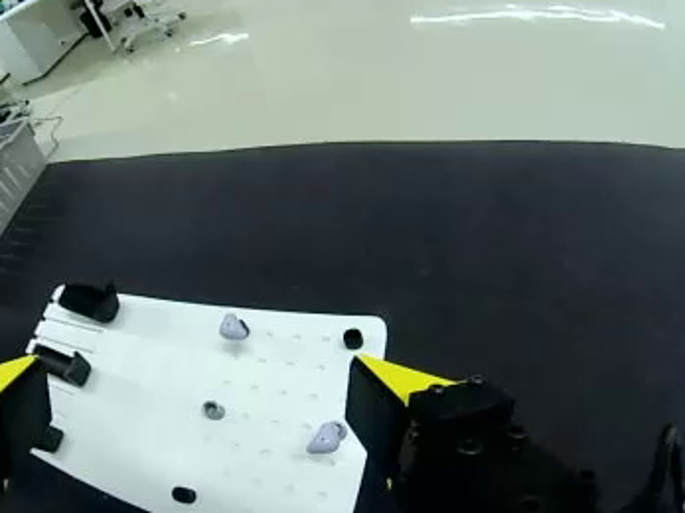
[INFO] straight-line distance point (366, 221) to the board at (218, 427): 0.189 metres
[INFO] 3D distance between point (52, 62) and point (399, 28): 3.198 metres
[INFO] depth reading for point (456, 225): 0.321 metres
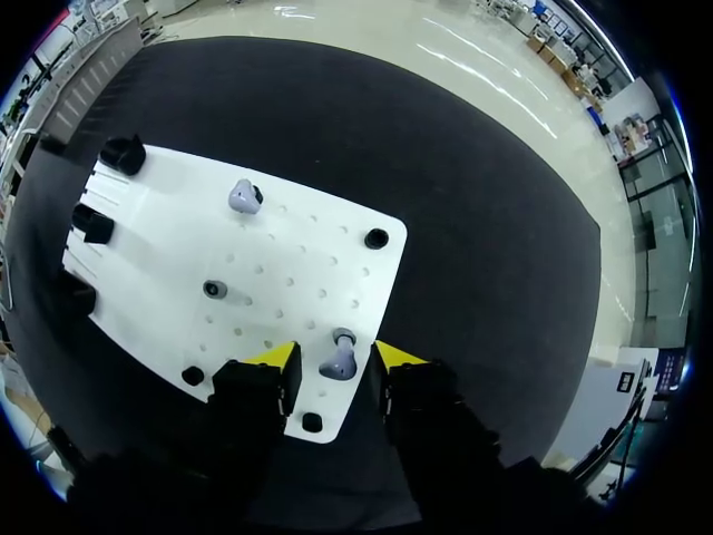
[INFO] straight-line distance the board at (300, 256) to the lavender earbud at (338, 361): 0.065 metres
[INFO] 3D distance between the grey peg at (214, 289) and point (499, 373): 0.228 metres
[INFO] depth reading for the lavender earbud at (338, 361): 0.102 metres
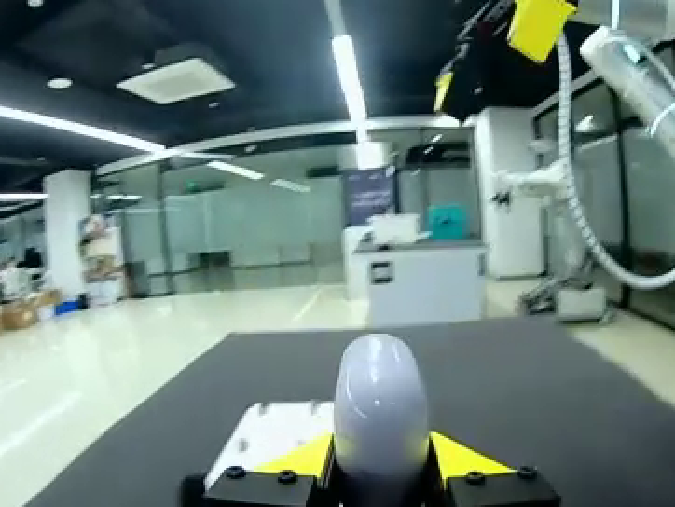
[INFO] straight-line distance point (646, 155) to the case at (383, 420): 3.676 metres
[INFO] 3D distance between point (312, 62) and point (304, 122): 1.807 metres
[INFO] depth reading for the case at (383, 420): 0.095 metres
